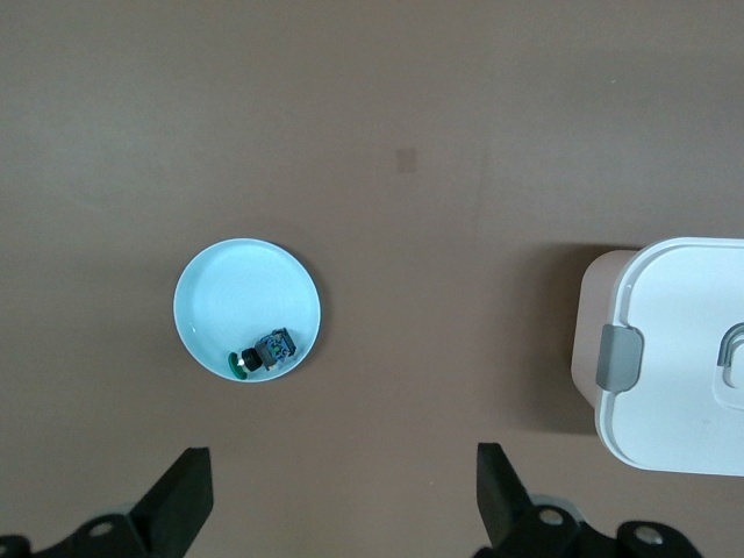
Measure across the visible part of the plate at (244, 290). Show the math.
Real span: about 18.5 cm
Opposite edges: (173, 310), (320, 310)
Span in the image = 320 - 173 = 147 px
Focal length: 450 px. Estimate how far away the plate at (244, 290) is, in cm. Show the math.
Distance = focal length * real span / span in the image = 450 * 18.5 / 147 = 56.6 cm
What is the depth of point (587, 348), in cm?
51.1
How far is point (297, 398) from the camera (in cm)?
59.9
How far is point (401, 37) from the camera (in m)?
0.525
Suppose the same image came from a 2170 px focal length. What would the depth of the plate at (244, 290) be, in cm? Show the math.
Distance = focal length * real span / span in the image = 2170 * 18.5 / 147 = 273.1 cm
